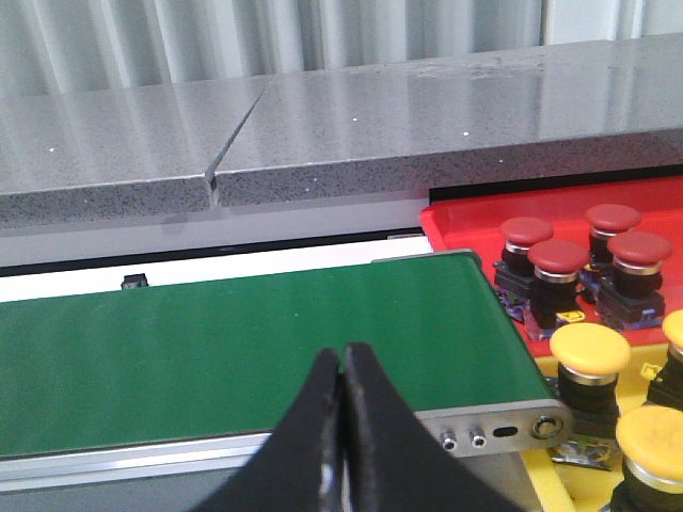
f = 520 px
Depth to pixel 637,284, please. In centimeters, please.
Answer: 35.4 centimeters.
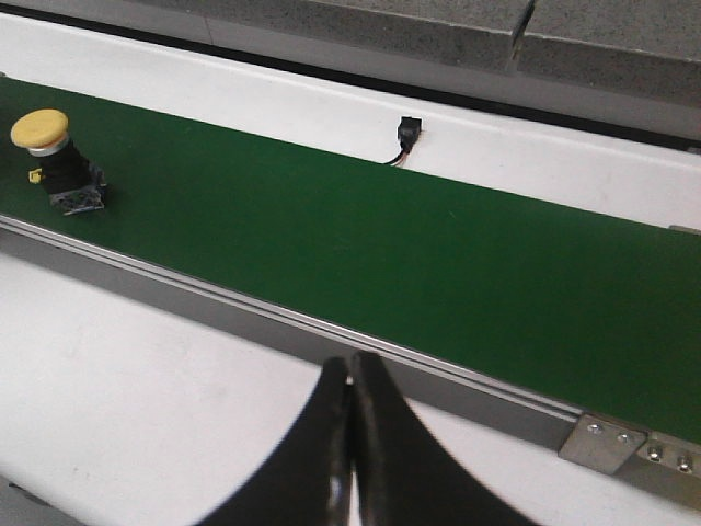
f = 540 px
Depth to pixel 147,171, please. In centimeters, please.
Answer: 44.4 centimeters.
